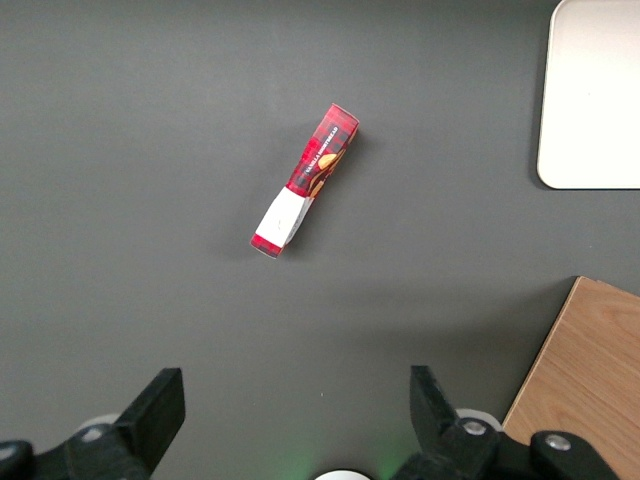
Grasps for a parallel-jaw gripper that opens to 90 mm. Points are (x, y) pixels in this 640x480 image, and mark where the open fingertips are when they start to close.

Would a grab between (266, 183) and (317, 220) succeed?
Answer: Yes

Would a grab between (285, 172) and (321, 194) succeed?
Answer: Yes

